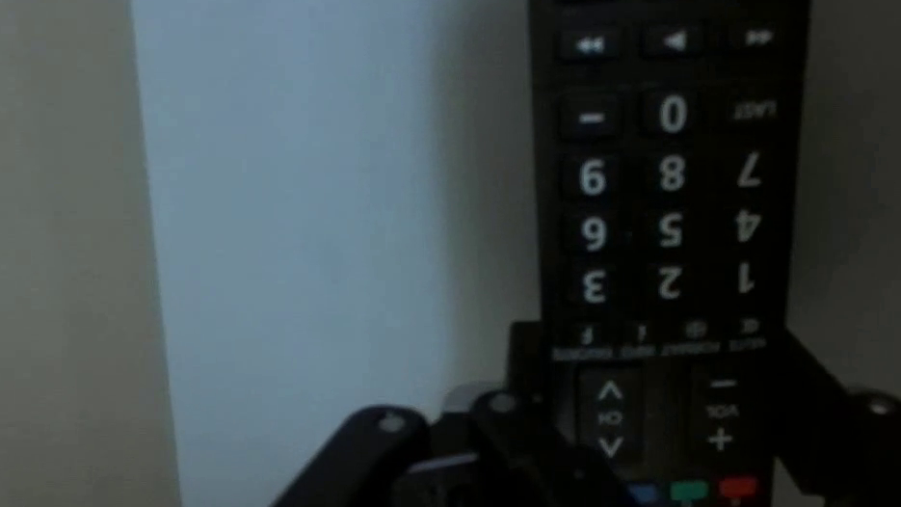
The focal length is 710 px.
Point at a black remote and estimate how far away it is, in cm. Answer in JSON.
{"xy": [669, 19], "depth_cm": 11.3}
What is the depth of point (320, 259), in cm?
18.6
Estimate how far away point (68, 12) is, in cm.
15.1
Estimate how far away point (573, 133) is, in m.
0.118
